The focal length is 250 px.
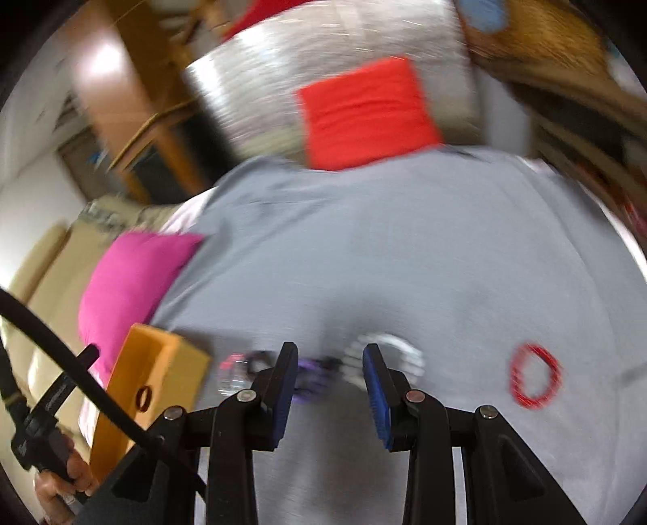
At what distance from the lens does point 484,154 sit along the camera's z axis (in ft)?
1.44

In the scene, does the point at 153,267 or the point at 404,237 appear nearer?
the point at 404,237

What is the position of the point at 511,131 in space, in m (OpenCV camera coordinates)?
(0.713, -0.589, 0.621)

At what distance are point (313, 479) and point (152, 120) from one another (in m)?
1.07

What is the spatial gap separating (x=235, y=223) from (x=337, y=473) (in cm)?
53.3

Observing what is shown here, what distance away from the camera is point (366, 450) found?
0.586 feet

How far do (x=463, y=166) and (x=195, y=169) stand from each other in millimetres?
930

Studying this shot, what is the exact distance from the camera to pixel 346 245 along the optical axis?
371mm

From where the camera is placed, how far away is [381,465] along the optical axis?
6.48 inches

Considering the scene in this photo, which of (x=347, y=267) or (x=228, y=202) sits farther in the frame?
(x=228, y=202)

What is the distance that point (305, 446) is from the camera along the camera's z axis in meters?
0.20

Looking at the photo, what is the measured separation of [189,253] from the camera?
488mm

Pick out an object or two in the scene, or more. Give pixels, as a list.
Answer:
- dark red bangle (144,397)
- red bracelet (533,377)

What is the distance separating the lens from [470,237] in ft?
0.95

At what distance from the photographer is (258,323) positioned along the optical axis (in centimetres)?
33.3

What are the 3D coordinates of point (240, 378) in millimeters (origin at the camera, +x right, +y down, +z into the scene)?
(-108, 119, 282)

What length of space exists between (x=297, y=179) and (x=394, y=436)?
2.061 ft

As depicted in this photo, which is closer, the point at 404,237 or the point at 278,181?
the point at 404,237
